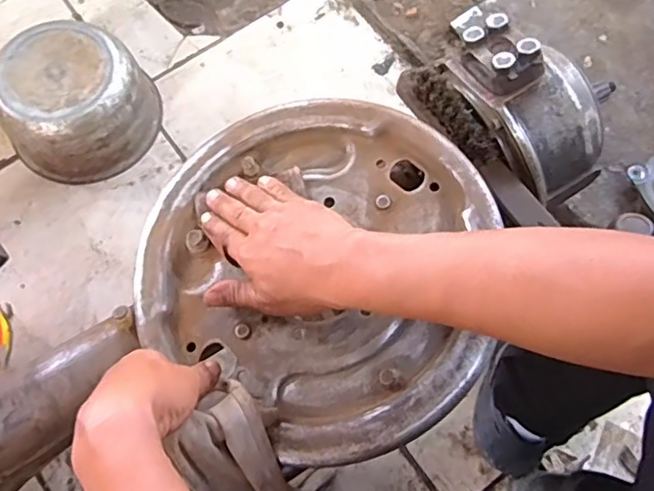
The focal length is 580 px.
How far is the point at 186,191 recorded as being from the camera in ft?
1.67

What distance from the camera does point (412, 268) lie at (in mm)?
369

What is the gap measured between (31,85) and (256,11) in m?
0.40

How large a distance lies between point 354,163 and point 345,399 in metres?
0.20

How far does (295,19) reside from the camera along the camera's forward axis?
39.26 inches

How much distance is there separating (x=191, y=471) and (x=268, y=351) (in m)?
0.10

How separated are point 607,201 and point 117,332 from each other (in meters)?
0.72

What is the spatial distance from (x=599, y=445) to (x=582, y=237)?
1.866 feet

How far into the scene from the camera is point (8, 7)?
3.277 feet

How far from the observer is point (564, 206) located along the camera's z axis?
2.846ft

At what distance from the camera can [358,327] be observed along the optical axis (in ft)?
1.49

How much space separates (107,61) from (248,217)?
490 millimetres

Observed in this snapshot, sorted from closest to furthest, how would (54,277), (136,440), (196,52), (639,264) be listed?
(639,264)
(136,440)
(54,277)
(196,52)

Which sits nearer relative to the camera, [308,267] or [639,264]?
[639,264]

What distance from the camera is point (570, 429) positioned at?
0.66m

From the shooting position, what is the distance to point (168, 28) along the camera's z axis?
3.242 ft

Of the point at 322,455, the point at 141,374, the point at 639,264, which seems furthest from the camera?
the point at 322,455

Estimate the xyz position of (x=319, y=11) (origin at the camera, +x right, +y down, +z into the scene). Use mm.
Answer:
(-14, -406, 1006)

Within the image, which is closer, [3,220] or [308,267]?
[308,267]

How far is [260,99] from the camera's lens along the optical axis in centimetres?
94.5

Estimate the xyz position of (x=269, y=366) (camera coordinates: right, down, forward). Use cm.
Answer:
(-4.5, 9.6, 45.8)

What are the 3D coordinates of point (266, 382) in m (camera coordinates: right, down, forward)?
(-0.048, 0.107, 0.453)

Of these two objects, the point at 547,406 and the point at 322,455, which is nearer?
the point at 322,455
